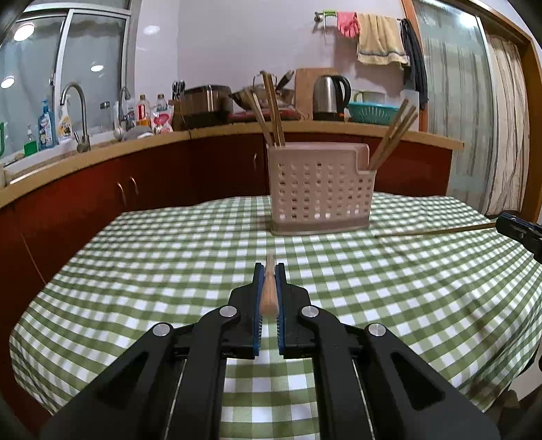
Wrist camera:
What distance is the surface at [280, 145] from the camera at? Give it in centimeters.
30.2

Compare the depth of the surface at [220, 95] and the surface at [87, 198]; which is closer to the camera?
surface at [87, 198]

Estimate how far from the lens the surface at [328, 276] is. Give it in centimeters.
25.8

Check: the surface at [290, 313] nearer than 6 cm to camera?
No

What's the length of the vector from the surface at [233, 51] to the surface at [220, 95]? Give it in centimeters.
53.9

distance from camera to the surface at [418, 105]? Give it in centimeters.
74.6

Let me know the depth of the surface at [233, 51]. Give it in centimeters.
110.9

